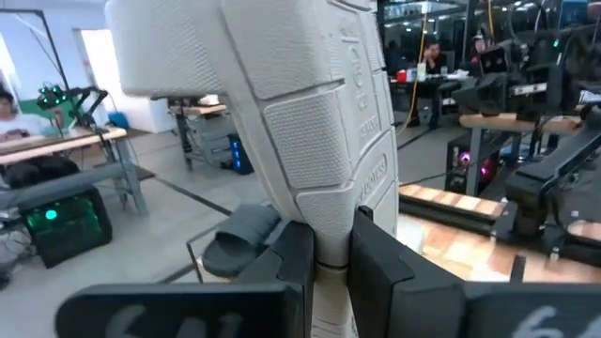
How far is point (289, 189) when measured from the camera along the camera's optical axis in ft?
0.271

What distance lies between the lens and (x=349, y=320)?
95 mm

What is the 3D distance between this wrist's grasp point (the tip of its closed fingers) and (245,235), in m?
0.360

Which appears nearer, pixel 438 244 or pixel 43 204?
pixel 438 244

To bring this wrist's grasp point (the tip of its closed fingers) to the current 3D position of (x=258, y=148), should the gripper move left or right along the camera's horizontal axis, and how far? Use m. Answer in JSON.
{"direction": "left", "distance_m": 0.022}

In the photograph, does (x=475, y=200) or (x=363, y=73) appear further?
(x=475, y=200)

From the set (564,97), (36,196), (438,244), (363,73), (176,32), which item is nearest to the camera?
(176,32)

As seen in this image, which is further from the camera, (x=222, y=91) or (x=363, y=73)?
(x=363, y=73)

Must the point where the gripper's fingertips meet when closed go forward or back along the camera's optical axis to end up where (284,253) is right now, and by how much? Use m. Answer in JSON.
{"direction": "back", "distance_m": 0.039}

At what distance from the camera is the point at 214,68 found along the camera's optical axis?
75mm

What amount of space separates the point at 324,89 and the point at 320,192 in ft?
0.087

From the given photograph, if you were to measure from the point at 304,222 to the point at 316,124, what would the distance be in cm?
2.9

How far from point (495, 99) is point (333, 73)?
52.4 cm

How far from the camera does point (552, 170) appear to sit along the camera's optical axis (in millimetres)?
607

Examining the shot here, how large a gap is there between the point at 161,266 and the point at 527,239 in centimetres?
223.1

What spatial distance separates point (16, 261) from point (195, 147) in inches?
97.88

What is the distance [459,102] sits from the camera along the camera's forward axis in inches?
21.38

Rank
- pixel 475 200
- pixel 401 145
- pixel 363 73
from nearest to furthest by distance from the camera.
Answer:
pixel 363 73, pixel 475 200, pixel 401 145

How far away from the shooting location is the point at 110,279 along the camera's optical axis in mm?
2093

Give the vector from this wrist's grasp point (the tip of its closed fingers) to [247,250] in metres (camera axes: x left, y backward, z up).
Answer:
(0.092, -0.343, -0.098)

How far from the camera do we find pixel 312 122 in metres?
0.074

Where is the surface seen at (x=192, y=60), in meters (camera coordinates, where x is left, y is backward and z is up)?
(0.028, -0.075, 0.028)

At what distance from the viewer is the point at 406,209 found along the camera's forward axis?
0.864 meters

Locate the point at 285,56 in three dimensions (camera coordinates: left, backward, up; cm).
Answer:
(0.4, -7.0, 2.7)

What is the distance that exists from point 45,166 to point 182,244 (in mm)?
1317

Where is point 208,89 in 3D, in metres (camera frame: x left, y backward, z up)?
(0.024, -0.077, 0.021)

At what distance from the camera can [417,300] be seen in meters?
0.052
